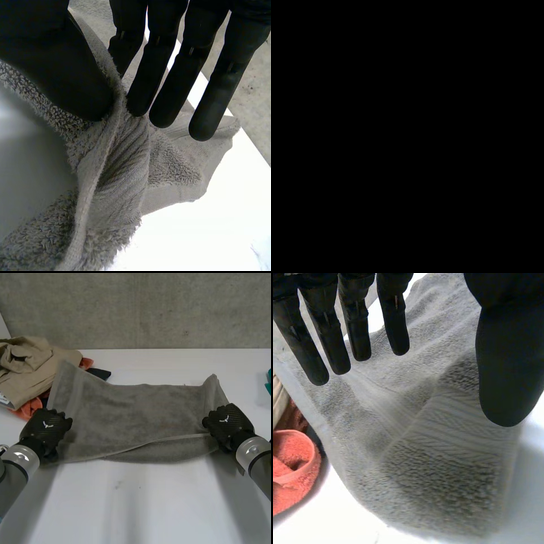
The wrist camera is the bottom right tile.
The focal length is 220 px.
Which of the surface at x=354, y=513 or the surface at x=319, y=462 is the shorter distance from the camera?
The surface at x=354, y=513
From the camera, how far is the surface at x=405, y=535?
About 5.5 inches
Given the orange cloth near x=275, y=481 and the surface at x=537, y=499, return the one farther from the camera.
The orange cloth near x=275, y=481
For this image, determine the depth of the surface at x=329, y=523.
About 7.4 inches
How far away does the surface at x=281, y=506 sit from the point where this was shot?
About 8.5 inches
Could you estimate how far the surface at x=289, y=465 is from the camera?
About 9.3 inches
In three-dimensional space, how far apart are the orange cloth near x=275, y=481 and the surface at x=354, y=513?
About 3.4 inches
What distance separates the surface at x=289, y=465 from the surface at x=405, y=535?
About 6.5 inches
